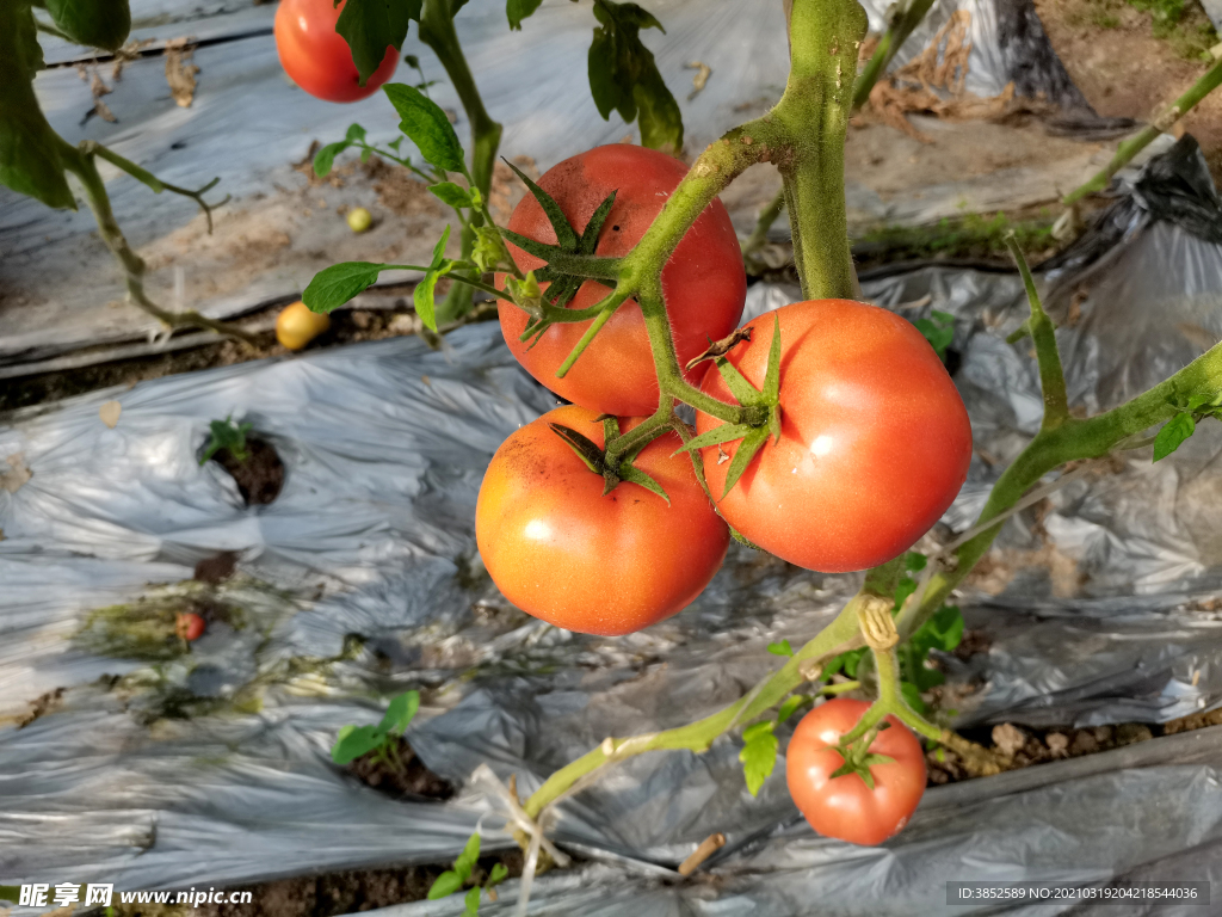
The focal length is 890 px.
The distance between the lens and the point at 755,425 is 248 millimetres.
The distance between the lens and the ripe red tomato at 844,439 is 242 millimetres.
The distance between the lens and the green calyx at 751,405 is 247 millimetres.
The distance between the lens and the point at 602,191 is 273 millimetres.
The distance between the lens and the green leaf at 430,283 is 240 millimetres.
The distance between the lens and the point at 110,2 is 355 millimetres.
